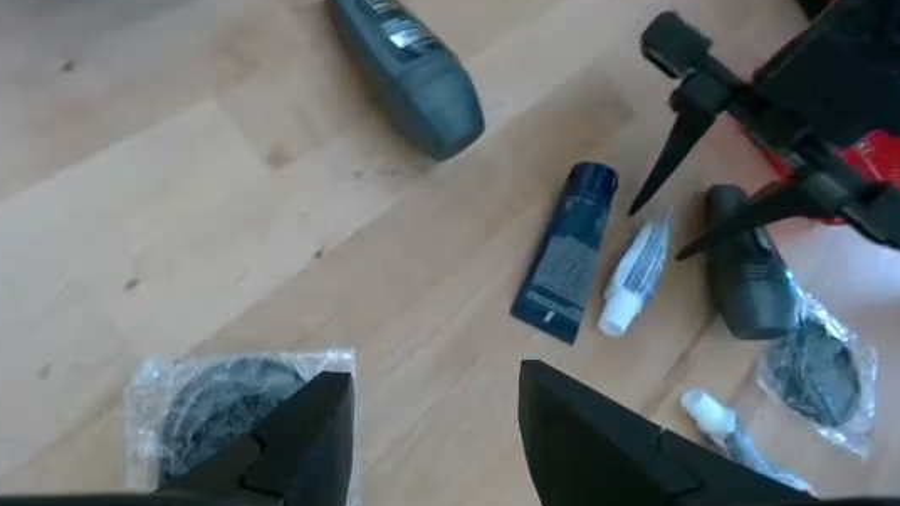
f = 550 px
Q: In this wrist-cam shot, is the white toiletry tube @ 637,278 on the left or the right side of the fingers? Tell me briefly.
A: Right, that's it.
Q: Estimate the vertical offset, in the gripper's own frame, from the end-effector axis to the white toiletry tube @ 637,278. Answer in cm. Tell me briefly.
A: Shift 5.1 cm down.
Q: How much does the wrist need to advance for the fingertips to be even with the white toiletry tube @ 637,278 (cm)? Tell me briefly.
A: About 21.0 cm, forward only.
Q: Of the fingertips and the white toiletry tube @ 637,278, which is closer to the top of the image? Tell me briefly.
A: The white toiletry tube @ 637,278 is nearer the top of the image than the fingertips.
